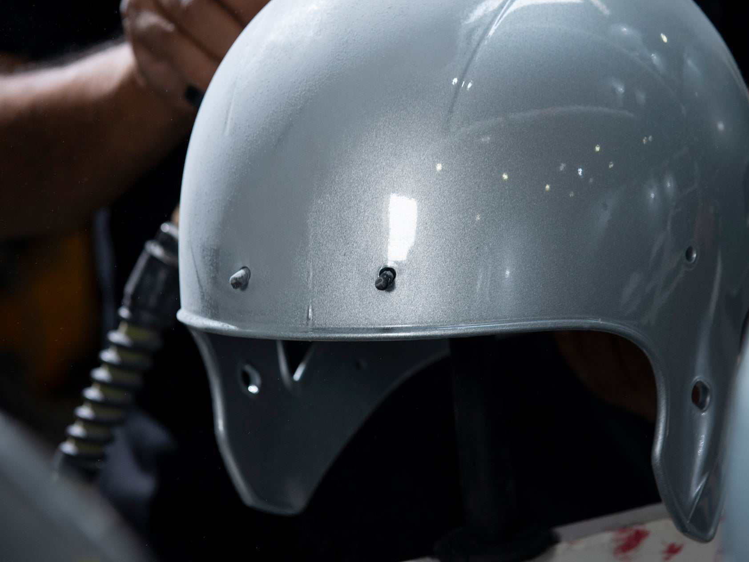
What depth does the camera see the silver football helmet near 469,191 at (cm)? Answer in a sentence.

The range from the camera to the silver football helmet near 469,191 is 60.7cm.

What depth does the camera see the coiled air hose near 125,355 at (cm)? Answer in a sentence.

The range from the camera to the coiled air hose near 125,355 is 71.9cm.

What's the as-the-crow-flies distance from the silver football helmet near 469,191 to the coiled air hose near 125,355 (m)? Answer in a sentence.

The direct distance between the silver football helmet near 469,191 and the coiled air hose near 125,355 works out to 0.217m.

